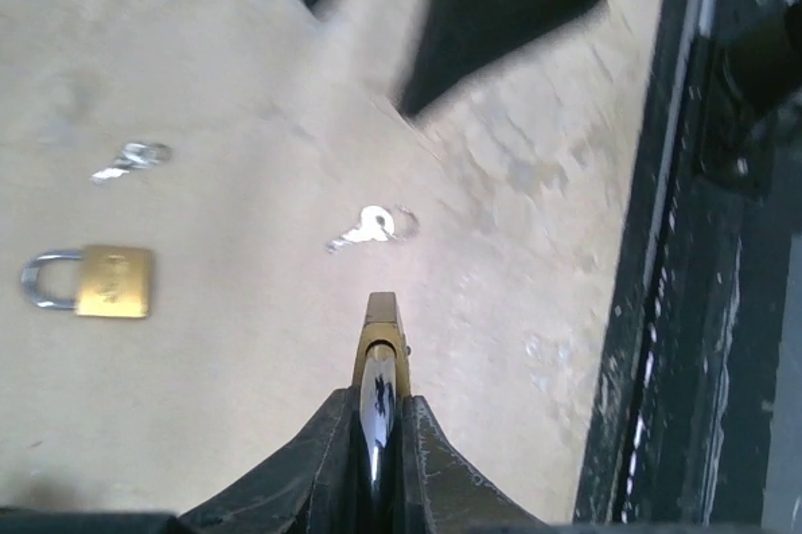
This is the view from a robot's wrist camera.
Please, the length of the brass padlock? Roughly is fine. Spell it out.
Sixty-four millimetres

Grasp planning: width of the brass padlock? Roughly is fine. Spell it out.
Thirty-six millimetres

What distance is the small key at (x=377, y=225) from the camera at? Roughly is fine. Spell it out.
Three hundred fifty-nine millimetres

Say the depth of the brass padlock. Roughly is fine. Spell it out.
Two hundred ninety-five millimetres

